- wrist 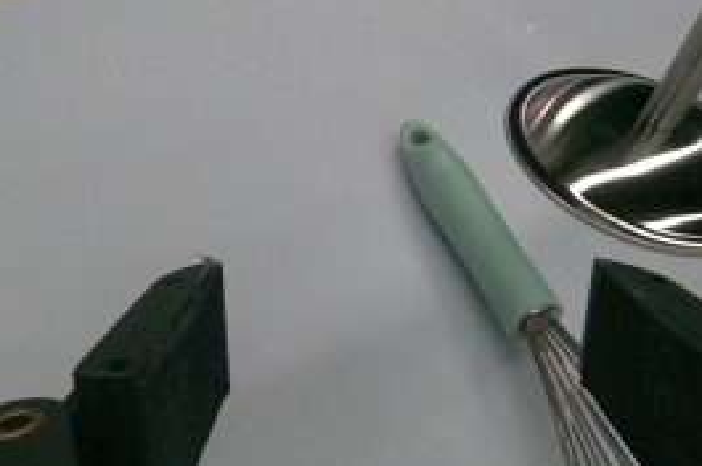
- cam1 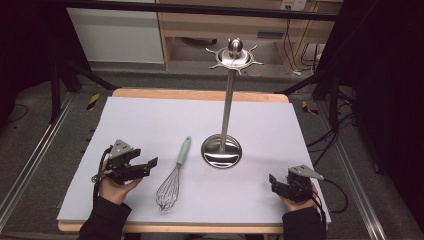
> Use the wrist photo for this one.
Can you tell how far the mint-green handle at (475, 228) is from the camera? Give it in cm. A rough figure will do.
Depth: 23 cm.
